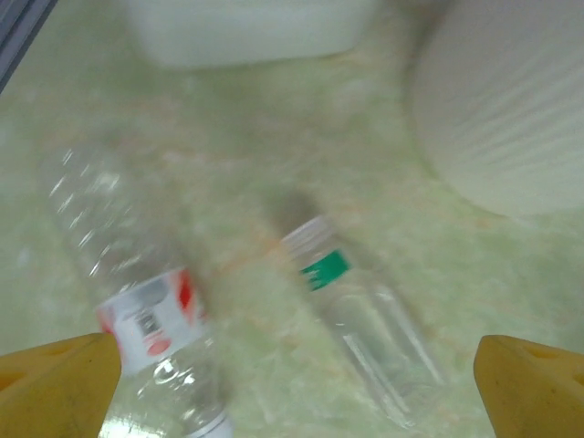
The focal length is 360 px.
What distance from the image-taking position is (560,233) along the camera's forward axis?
1.202ft

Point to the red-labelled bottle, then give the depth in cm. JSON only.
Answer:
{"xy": [137, 293], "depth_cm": 22.8}

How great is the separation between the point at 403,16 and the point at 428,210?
20.9cm

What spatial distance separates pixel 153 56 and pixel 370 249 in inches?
9.99

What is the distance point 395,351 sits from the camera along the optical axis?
311 mm

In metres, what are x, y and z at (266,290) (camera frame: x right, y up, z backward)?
(-0.021, -0.061, -0.303)

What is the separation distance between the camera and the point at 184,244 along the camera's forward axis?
29.7 cm

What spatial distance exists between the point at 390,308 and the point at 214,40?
0.889ft

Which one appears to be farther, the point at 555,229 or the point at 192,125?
the point at 555,229

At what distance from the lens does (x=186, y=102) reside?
318mm

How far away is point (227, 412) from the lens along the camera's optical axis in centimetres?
28.1

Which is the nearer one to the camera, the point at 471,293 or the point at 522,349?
the point at 522,349

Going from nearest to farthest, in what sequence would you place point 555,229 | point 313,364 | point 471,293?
point 313,364
point 471,293
point 555,229

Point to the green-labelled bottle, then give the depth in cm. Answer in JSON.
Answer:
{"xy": [364, 329], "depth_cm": 31.0}

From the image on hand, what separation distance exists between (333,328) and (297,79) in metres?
0.231

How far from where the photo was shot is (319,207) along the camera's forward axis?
32.4cm

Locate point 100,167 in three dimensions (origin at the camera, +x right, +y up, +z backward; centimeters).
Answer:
(-15.9, 4.3, -29.6)

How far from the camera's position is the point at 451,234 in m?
0.343

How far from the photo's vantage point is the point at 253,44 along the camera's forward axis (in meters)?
0.304
